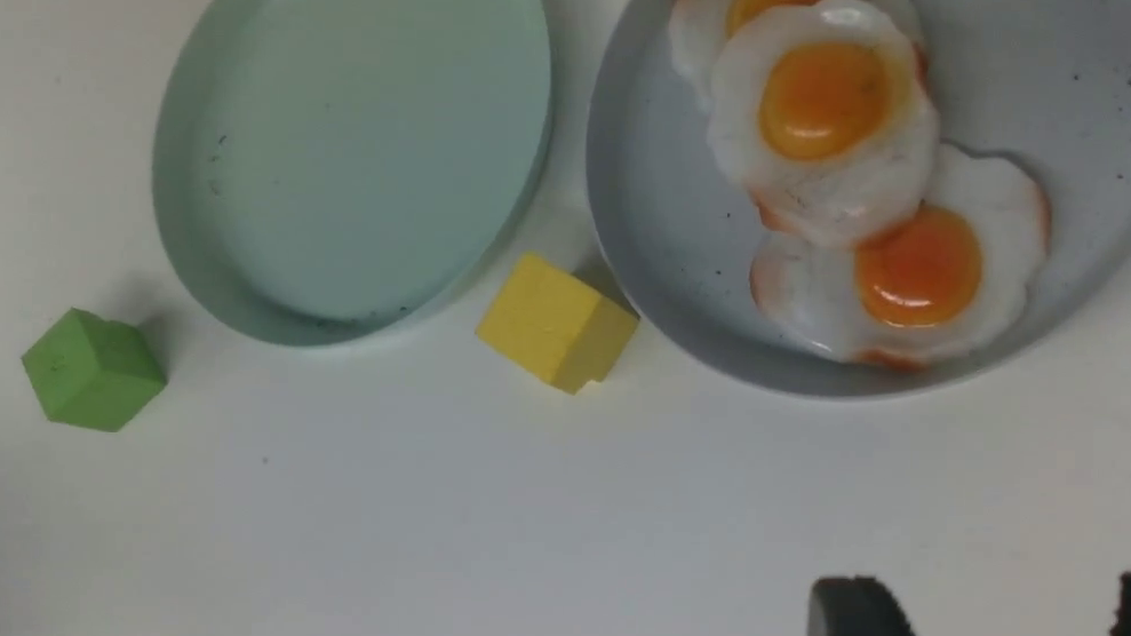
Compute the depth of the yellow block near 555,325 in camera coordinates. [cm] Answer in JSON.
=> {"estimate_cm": 33.7}
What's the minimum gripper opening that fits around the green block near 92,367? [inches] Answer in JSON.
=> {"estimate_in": 2.0}
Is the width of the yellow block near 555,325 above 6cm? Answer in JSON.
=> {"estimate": false}
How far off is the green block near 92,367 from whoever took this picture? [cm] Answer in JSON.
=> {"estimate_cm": 41.8}
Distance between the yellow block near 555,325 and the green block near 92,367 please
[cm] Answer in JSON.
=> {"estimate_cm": 20.5}
